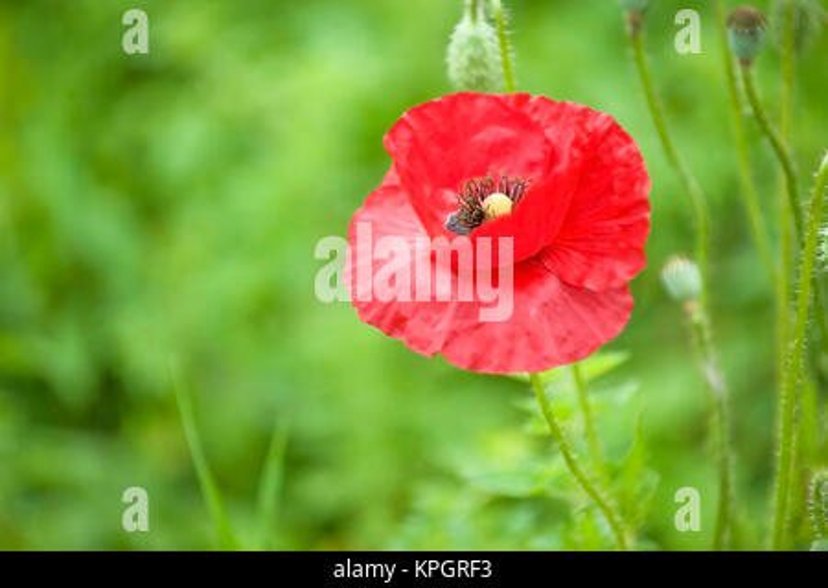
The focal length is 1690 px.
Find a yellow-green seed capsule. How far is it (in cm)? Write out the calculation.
Location: (746, 32)
Opposite edges: (746, 65), (747, 6)
Size in the image = √((747 - 746)² + (65 - 6)²) = 59 px
True size ≈ 1.6 cm
Distance = focal length × true size / size in the image = 1690 × 1.6 / 59 = 45.8 cm
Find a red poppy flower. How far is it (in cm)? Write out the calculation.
Location: (538, 210)
Opposite edges: (357, 210), (644, 239)
Size in the image = √((644 - 357)² + (239 - 210)²) = 288 px
True size ≈ 6.9 cm
Distance = focal length × true size / size in the image = 1690 × 6.9 / 288 = 40.5 cm
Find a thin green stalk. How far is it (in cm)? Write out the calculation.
Location: (676, 157)
Opposite edges: (632, 13), (705, 307)
Size in the image = √((705 - 632)² + (307 - 13)²) = 303 px
True size ≈ 8.3 cm
Distance = focal length × true size / size in the image = 1690 × 8.3 / 303 = 46.3 cm
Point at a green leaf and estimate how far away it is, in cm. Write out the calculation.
Location: (203, 465)
Opposite edges: (172, 368), (229, 548)
Size in the image = √((229 - 172)² + (548 - 368)²) = 189 px
True size ≈ 5.3 cm
Distance = focal length × true size / size in the image = 1690 × 5.3 / 189 = 47.4 cm
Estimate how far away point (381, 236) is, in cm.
42.4
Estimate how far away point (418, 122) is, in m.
0.413
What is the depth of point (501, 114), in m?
0.412
